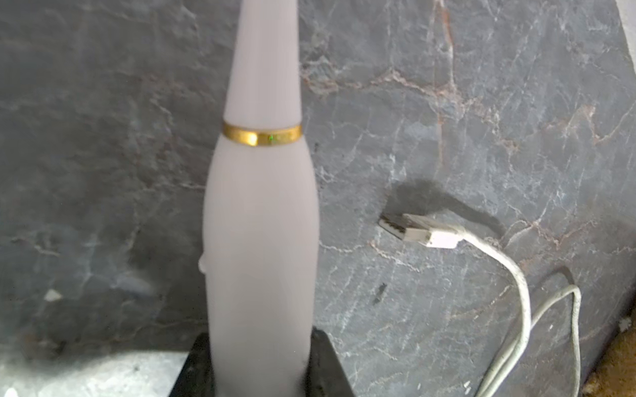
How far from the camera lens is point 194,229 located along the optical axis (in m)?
0.083

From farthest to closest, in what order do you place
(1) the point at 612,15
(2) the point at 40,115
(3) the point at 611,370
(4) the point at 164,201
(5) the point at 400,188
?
1. (3) the point at 611,370
2. (1) the point at 612,15
3. (5) the point at 400,188
4. (4) the point at 164,201
5. (2) the point at 40,115

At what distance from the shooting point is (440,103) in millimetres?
129

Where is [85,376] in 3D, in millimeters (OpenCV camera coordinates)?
(-57, 41, 79)

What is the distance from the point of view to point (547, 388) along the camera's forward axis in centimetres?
35.8

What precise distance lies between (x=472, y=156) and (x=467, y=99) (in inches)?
1.00

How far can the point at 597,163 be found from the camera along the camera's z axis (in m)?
0.249

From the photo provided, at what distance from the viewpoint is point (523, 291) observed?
0.217m

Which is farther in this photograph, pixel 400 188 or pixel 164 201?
pixel 400 188

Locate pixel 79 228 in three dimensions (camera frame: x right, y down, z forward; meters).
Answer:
(-0.052, 0.006, 0.066)

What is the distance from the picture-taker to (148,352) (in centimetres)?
8.7

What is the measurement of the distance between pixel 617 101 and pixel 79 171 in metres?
0.291

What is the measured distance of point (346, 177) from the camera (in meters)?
0.112

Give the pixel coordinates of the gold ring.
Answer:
(262, 134)

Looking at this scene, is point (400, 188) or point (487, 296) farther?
point (487, 296)

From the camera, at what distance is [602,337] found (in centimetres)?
42.6
